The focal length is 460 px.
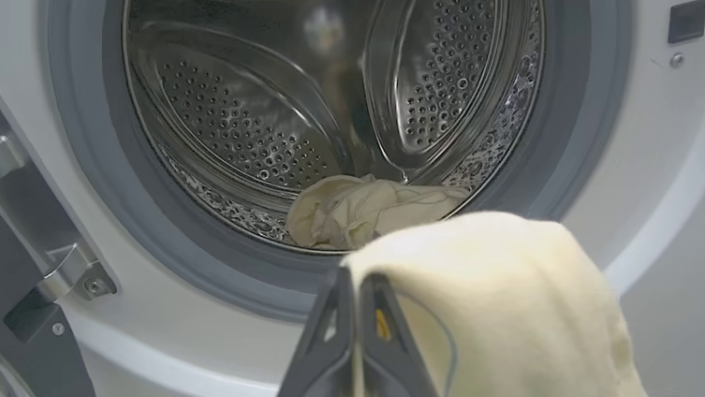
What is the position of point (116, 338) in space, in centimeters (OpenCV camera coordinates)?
(-15.8, 9.3, 29.7)

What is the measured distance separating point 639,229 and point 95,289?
1.142ft

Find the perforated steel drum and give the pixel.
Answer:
[275, 60]

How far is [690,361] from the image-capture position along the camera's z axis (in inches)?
13.62

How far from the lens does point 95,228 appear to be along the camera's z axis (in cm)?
27.8

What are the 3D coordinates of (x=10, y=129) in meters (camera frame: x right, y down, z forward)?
(-0.183, -0.037, 0.242)

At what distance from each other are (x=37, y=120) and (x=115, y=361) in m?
0.155

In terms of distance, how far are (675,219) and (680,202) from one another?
0.010 meters

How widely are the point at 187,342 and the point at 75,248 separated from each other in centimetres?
9.6

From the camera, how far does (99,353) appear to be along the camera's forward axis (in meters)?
0.285

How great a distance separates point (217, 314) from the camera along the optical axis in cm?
30.9

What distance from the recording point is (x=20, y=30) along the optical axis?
0.226 meters

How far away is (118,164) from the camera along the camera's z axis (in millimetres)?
263

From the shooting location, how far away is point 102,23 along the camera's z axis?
23.5 centimetres

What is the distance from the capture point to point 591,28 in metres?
0.239
